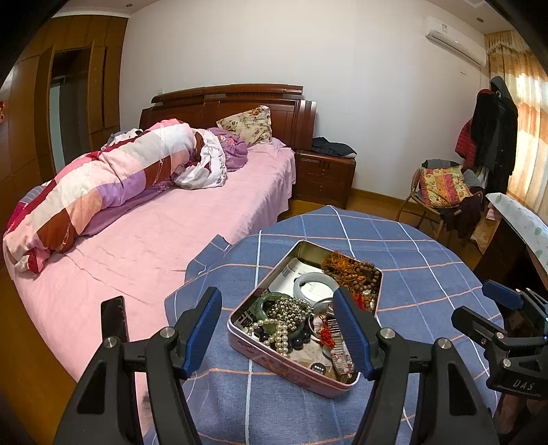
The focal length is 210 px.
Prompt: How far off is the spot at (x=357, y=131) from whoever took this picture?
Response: About 182.3 centimetres from the camera.

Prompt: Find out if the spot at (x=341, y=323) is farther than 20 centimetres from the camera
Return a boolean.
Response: False

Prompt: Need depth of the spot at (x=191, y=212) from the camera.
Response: Approximately 76.6 centimetres.

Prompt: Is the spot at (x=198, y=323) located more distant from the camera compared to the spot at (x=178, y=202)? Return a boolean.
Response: False

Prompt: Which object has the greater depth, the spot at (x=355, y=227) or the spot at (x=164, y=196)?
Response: It would be the spot at (x=164, y=196).

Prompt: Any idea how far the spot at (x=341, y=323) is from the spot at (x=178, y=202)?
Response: The distance is about 87.0 centimetres.

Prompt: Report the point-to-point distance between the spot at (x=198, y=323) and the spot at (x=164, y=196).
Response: ~94.2 centimetres

